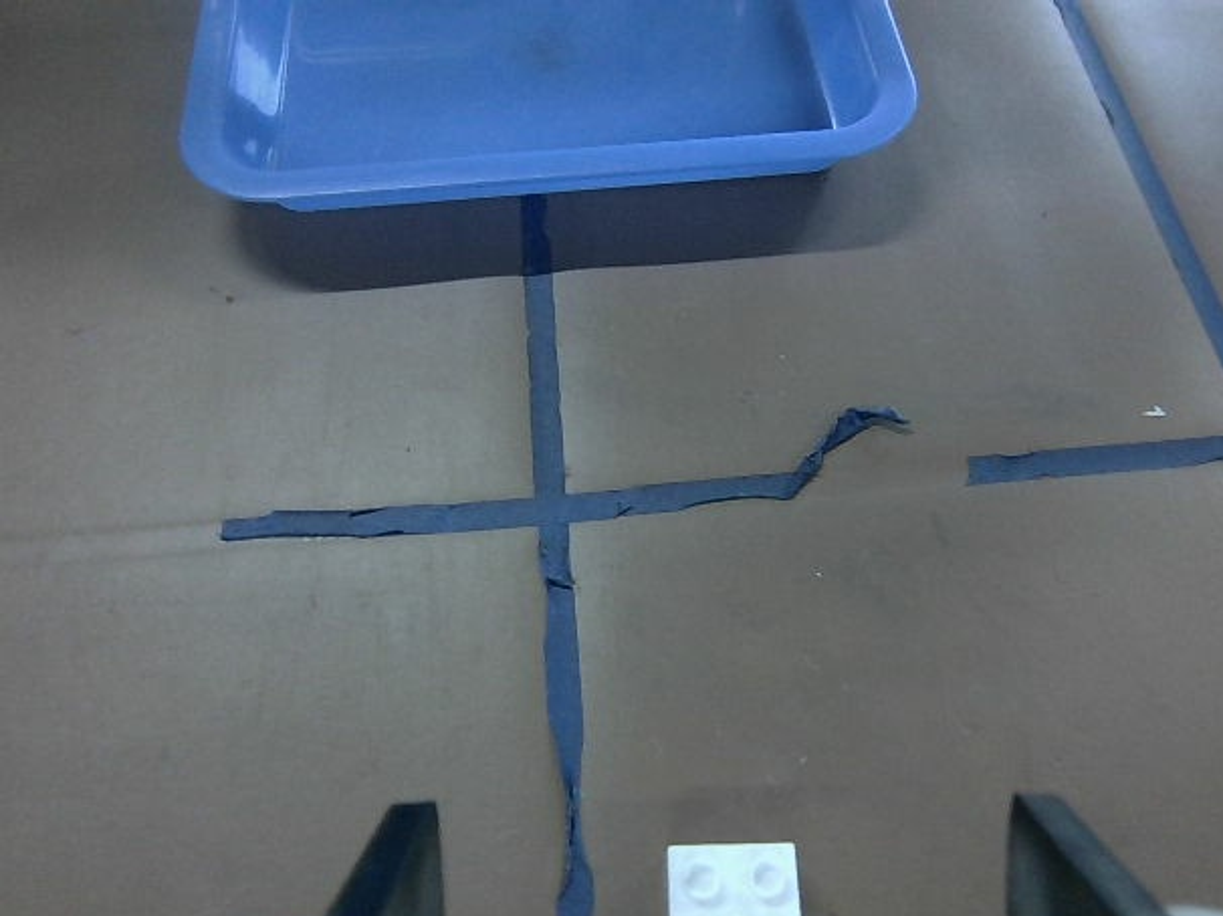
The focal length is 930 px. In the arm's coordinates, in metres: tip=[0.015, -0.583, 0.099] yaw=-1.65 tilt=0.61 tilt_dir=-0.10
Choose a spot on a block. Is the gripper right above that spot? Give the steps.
Block: pixel (737, 914)
Going straight down, the gripper lands at: (700, 880)
Error right in the picture ~ 0.009 m
Error up in the picture ~ -0.007 m
Picture right, in the arm's axes = (cos(yaw), sin(yaw)) = (cos(-1.65), sin(-1.65)) = (-0.079, -0.997)
Picture up, in the arm's axes = (-sin(yaw), cos(yaw)) = (0.997, -0.079)
Move = error right * picture right + error up * picture up = 0.009 * (-0.079, -0.997) + (-0.007) * (0.997, -0.079) = (-0.008, -0.008) m
Target = tip + move = (0.015, -0.583) + (-0.008, -0.008) = (0.007, -0.591) m
Distance to move = sqrt((-0.008)**2 + (-0.008)**2) = 0.011 m
Lined up (within 0.02 m)? 0.011 < 0.02, so yes
